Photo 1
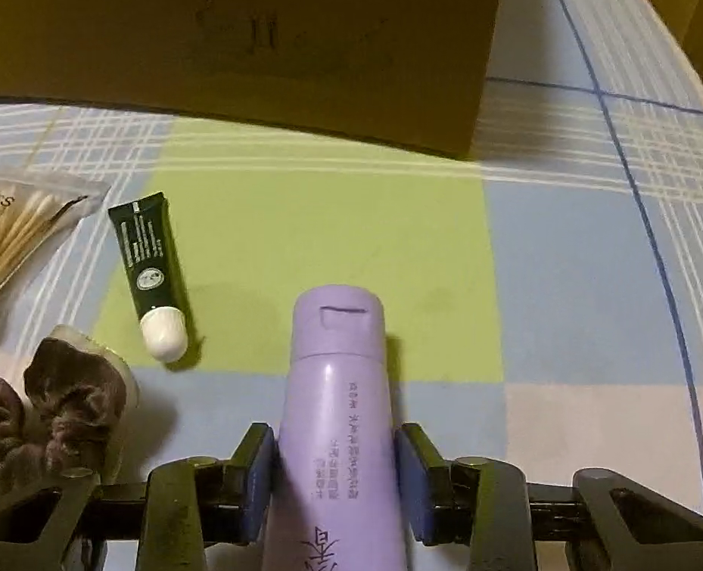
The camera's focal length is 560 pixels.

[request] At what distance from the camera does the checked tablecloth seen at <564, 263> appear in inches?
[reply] about 8.3 inches
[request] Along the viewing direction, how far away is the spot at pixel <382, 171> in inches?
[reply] about 9.4 inches
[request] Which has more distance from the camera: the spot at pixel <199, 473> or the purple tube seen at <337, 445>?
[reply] the purple tube seen at <337, 445>
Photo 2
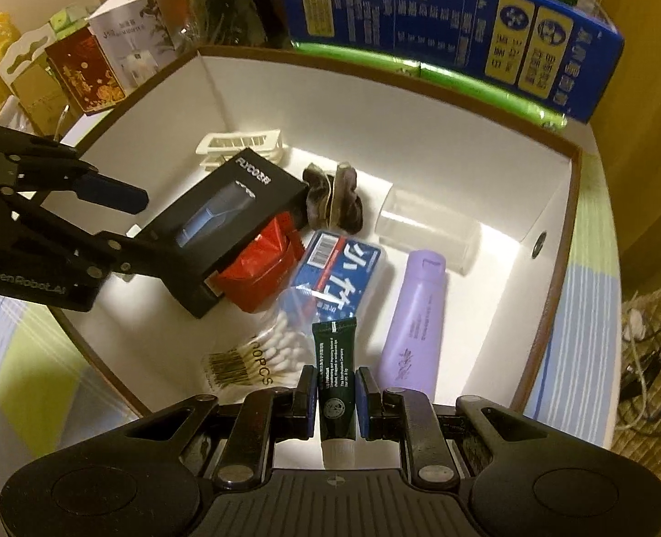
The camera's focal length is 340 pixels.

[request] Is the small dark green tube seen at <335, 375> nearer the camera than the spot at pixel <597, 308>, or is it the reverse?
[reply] the small dark green tube seen at <335, 375>
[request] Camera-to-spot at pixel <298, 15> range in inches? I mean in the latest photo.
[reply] about 9.9 inches
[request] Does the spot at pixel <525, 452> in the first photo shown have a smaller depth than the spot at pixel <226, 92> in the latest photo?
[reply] yes
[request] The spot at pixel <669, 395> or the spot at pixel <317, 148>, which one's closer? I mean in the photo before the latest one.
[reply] the spot at pixel <669, 395>
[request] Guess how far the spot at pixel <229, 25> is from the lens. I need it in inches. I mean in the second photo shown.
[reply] about 10.6 inches
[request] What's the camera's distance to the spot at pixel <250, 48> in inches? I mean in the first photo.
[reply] about 8.6 inches
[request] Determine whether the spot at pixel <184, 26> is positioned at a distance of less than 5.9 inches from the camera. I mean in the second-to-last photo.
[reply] no
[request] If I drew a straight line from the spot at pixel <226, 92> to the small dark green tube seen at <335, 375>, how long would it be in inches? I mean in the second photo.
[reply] about 11.8 inches
